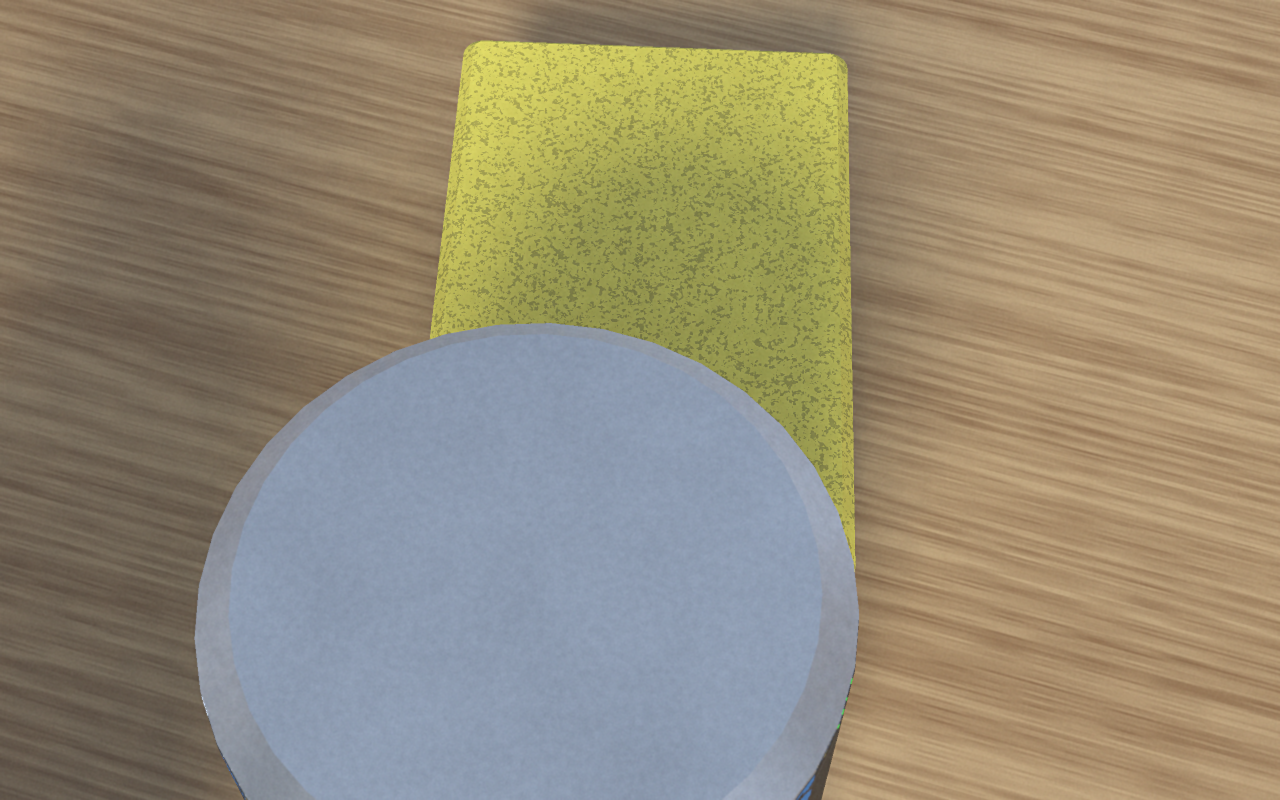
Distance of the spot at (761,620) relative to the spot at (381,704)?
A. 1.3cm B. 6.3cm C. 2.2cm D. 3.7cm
D
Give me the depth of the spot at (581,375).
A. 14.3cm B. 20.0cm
B
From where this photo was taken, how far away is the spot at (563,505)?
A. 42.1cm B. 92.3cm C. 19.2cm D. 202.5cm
C
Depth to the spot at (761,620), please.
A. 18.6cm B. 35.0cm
A
